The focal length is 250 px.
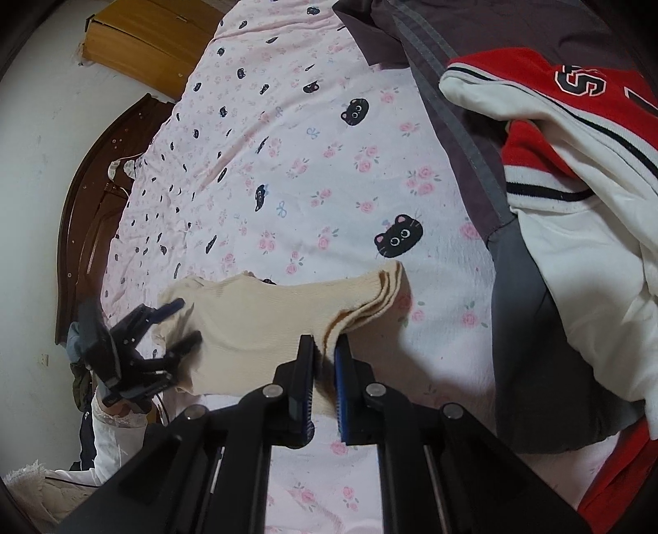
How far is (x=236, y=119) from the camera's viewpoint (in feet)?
1.761

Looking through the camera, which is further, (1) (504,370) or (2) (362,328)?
(2) (362,328)

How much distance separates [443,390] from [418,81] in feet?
0.702

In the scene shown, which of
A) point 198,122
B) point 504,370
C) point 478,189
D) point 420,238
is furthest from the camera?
point 198,122

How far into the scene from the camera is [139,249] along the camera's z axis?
0.911 meters

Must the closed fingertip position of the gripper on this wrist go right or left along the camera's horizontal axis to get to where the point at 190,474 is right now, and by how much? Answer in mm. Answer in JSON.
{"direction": "left", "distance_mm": 36}

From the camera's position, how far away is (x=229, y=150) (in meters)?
0.395

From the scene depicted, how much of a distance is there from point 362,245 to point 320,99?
225 mm

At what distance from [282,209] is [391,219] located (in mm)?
119

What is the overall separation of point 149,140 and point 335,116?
159.1 cm

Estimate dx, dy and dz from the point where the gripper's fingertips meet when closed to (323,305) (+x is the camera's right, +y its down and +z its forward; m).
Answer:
(0.000, -0.015, 0.049)

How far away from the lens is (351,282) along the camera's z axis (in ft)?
0.549

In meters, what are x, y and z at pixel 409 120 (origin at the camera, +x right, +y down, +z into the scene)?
(0.075, -0.133, 0.179)

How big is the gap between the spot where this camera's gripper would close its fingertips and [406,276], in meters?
0.065

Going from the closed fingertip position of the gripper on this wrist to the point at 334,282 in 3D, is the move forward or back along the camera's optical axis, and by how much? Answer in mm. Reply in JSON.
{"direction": "forward", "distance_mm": 51}

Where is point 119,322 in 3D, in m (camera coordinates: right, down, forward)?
(-0.297, 0.069, 0.277)

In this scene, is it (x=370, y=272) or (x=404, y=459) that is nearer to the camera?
(x=404, y=459)

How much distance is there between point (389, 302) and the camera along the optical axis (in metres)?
0.143

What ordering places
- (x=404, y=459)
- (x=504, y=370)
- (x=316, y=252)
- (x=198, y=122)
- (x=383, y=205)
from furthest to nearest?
(x=198, y=122) → (x=316, y=252) → (x=383, y=205) → (x=504, y=370) → (x=404, y=459)

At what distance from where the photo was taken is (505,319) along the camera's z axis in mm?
90

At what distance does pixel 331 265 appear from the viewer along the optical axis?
0.191 metres

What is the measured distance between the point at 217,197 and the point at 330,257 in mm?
290

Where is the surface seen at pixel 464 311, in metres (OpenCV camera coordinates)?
(0.079, 0.020, 0.124)

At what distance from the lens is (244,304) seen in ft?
0.792

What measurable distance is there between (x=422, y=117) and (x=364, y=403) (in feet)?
0.696

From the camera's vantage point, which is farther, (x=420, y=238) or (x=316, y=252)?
(x=316, y=252)

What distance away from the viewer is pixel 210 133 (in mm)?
601
